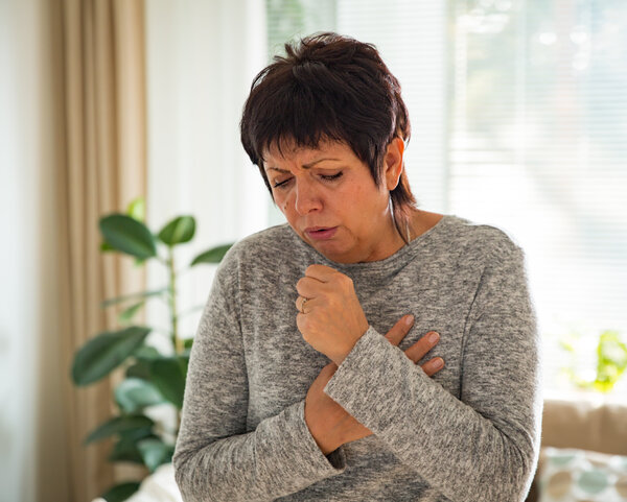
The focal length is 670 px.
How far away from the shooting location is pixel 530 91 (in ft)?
8.05

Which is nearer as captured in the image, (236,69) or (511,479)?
(511,479)

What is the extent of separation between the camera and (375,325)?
1.08 meters

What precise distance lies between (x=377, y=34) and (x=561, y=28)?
0.66m

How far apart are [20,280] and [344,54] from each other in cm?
185

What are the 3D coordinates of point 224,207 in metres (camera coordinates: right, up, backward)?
(-0.35, 0.17, -2.65)

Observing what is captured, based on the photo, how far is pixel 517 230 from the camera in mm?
2520

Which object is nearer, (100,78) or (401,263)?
(401,263)

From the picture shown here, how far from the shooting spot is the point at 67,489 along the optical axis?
2732 mm

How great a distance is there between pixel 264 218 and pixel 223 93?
0.52 meters

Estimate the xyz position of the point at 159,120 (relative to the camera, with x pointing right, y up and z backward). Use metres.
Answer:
(-0.61, 0.52, -2.67)

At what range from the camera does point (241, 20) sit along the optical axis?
2570 millimetres

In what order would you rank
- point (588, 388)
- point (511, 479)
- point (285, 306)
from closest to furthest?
point (511, 479)
point (285, 306)
point (588, 388)

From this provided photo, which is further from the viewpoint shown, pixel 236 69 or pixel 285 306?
pixel 236 69

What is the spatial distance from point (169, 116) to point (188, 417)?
1.85m

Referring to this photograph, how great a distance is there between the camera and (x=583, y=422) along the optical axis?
2.00m

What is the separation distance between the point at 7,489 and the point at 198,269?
1.02 m

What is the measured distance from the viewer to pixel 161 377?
2002 mm

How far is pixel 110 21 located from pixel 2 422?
154 centimetres

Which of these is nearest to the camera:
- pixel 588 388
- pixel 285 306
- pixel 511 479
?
pixel 511 479

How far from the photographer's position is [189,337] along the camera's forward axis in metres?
2.52

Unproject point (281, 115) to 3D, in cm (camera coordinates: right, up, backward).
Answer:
(-4, 19, -94)

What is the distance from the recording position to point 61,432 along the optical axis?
2697 mm
